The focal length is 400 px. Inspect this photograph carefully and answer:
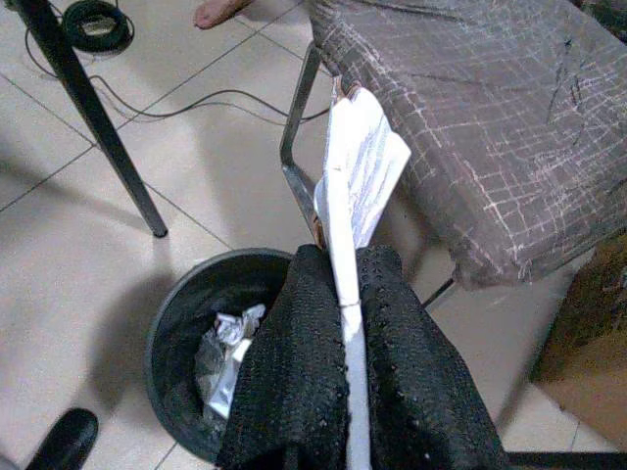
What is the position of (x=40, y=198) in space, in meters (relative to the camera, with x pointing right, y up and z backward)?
(-0.540, 0.065, -0.784)

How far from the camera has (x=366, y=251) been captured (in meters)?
0.088

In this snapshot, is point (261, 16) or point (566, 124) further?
point (261, 16)

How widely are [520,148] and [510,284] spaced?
5.67 inches

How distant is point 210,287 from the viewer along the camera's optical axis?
535 mm

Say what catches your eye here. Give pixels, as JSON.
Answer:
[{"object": "folded white paper scrap", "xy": [356, 186]}]

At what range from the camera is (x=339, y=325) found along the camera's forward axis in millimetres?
68

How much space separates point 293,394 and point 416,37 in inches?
20.54

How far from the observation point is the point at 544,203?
38.2cm

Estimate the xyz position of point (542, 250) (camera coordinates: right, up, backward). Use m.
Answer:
(0.217, -0.018, -0.375)

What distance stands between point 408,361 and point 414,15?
0.552m

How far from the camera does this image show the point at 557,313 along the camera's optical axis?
80.8cm

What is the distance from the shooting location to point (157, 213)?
71.6 cm

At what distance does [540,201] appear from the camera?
381 mm

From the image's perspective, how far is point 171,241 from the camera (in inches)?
30.40

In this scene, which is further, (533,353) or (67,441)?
(533,353)

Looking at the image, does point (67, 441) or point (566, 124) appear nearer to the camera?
point (566, 124)

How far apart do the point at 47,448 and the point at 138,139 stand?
1.951 ft
